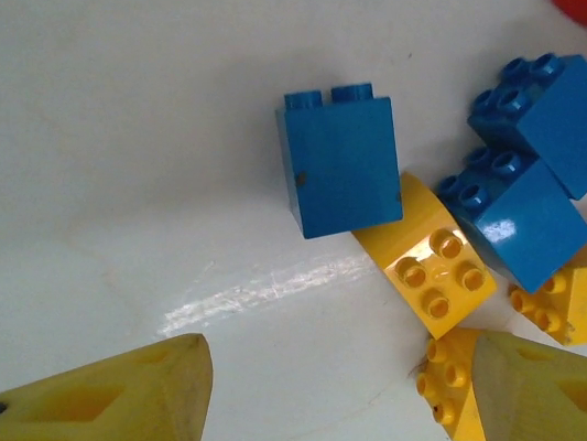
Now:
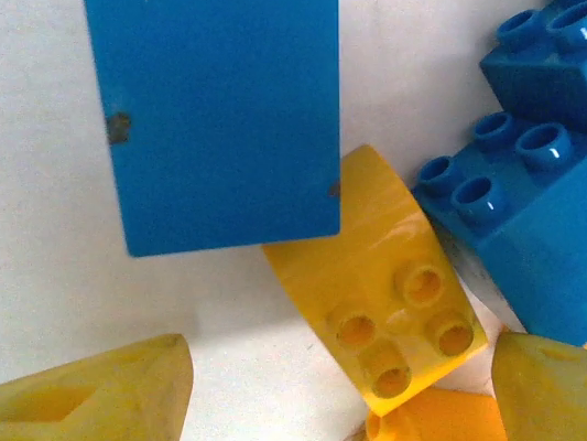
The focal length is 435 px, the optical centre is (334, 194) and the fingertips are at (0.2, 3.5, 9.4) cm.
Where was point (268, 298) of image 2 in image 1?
[361, 262]
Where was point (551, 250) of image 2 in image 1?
[517, 222]
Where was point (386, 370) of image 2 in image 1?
[435, 303]
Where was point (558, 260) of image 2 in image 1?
[523, 227]
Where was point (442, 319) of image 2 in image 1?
[464, 268]
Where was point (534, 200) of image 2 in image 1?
[502, 195]
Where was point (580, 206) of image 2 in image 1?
[529, 195]
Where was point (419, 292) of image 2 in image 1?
[449, 252]
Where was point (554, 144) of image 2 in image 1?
[510, 163]
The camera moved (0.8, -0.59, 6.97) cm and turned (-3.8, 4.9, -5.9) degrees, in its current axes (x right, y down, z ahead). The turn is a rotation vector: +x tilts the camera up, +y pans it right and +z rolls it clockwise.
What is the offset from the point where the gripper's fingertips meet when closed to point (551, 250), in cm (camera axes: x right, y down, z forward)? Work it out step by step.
Match in image 1: (517, 222)
Lens distortion: small
Without the rotation = (517, 222) rotated by (3.8, -4.9, 5.9) degrees = (472, 209)
Parallax in x = 472 − 551 = -79 px
Pixels from centre = 472 − 334 = 138 px
Depth = (focal length × move right − pixels from centre × move ahead) ÷ parallax = (435 × 0.8 − 138 × 6.97) ÷ (-79) = (348 − 961.86) ÷ (-79) = -613.86 ÷ (-79) = 7.8 cm
Right of the camera = (x − centre x) × depth ÷ focal length = (551 − 334) × 7.8 ÷ 435 = 3.9 cm
Down from the camera = (y − centre y) × depth ÷ focal length = (250 − 194) × 7.8 ÷ 435 = 1.0 cm
From the fingertips = (right, down, depth) − fingertips = (3.9, 1.0, 7.8) − (0.2, 3.5, 9.4) = (3.7, -2.5, -1.6) cm
Between the fingers? no
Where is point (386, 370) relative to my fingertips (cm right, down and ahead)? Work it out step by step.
Match in image 1: (435, 303)
Lens distortion: small
Without the rotation = (435, 303) rotated by (3.8, -4.9, 5.9) degrees = (385, 279)
Parallax in y = 279 − 370 = -91 px
Pixels from centre = 279 − 194 = 85 px
Depth = (focal length × move down − pixels from centre × move ahead) ÷ parallax = (435 × (-0.59) − 85 × 6.97) ÷ (-91) = (-256.65 − 592.45) ÷ (-91) = -849.1 ÷ (-91) = 9.3 cm
Right of the camera = (x − centre x) × depth ÷ focal length = (386 − 334) × 9.3 ÷ 435 = 1.1 cm
Down from the camera = (y − centre y) × depth ÷ focal length = (370 − 194) × 9.3 ÷ 435 = 3.8 cm
From the fingertips = (right, down, depth) − fingertips = (1.1, 3.8, 9.3) − (0.2, 3.5, 9.4) = (0.9, 0.3, -0.1) cm
Between the fingers? yes
